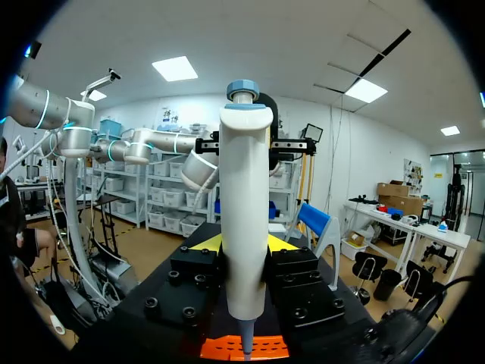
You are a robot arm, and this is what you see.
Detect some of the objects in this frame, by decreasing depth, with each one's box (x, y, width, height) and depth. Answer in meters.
white storage bin: [115, 200, 21, 15], 2.429 m
white storage bin: [105, 177, 19, 14], 2.348 m
white storage bin: [153, 162, 16, 15], 2.325 m
white storage bin: [105, 161, 19, 10], 2.322 m
white storage bin: [170, 162, 13, 16], 2.306 m
white storage bin: [150, 187, 16, 15], 2.287 m
white storage bin: [185, 191, 23, 18], 2.271 m
white storage bin: [164, 212, 22, 21], 2.205 m
white storage bin: [163, 188, 22, 19], 2.152 m
white storage bin: [269, 172, 20, 17], 2.134 m
white storage bin: [180, 215, 25, 22], 2.105 m
white storage bin: [341, 238, 26, 23], 1.870 m
cardboard box: [348, 231, 17, 15], 1.841 m
blue chair: [285, 203, 55, 88], 0.381 m

